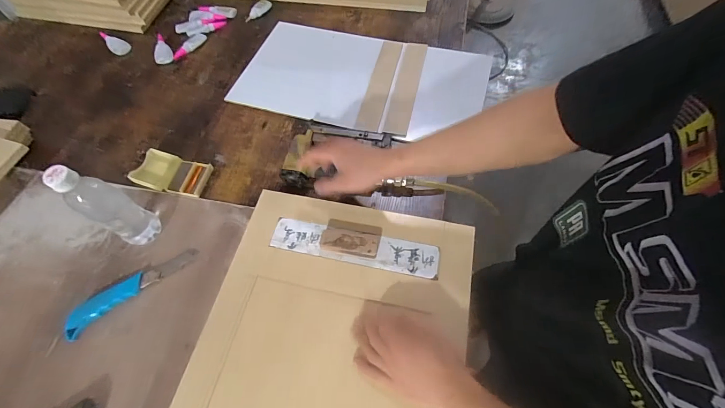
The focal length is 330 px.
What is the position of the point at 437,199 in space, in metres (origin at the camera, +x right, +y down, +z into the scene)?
(0.142, -0.008, 0.618)

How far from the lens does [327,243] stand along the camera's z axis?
543mm

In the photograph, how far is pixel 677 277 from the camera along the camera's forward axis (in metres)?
0.222

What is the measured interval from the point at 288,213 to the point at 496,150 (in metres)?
0.365

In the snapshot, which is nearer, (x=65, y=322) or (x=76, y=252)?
(x=65, y=322)

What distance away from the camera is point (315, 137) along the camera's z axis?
2.137 ft

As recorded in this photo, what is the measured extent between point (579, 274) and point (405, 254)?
0.259 m

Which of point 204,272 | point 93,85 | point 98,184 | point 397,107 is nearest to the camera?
point 98,184

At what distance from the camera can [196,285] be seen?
21.75 inches

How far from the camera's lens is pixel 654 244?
23.6 centimetres

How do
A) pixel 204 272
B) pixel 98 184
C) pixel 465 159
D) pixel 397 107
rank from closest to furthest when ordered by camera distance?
pixel 465 159 → pixel 98 184 → pixel 204 272 → pixel 397 107

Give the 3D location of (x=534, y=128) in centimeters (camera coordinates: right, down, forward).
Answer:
(20.2, -8.9, 38.3)

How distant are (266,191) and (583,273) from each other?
49.8 centimetres

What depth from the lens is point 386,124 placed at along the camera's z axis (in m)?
0.690

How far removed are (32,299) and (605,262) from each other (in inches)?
31.04

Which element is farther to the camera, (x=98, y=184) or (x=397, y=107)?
(x=397, y=107)

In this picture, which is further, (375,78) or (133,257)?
(375,78)

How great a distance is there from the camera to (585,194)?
0.330 m

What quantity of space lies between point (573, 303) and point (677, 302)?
11.8 cm

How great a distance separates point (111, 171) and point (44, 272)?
219 mm

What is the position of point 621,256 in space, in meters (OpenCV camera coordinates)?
(0.214, 0.043, 0.271)

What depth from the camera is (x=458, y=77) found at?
0.751 meters

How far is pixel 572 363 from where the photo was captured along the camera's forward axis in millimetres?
321
